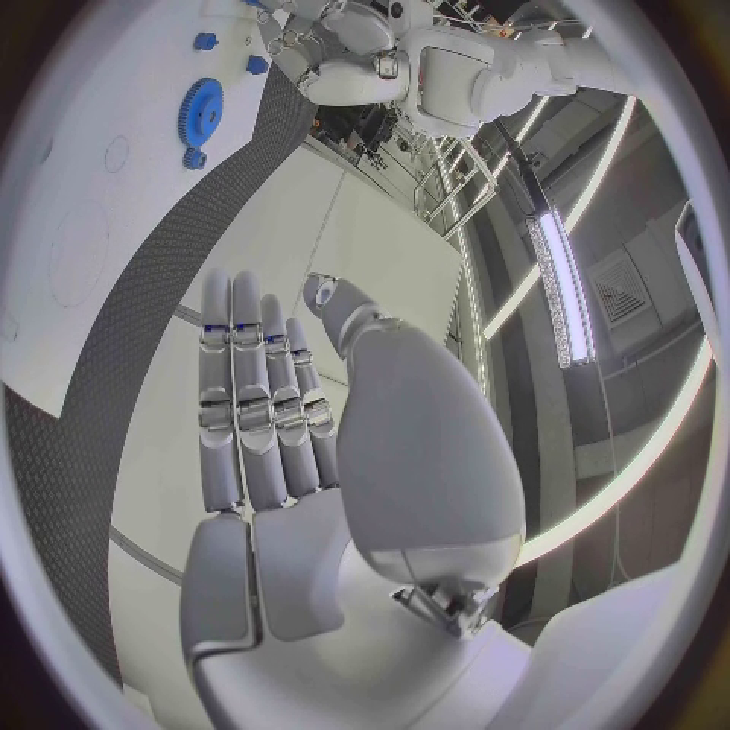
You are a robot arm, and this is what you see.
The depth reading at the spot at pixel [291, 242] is 103.9 centimetres.
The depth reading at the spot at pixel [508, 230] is 224.5 centimetres.
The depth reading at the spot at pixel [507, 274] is 222.5 centimetres.
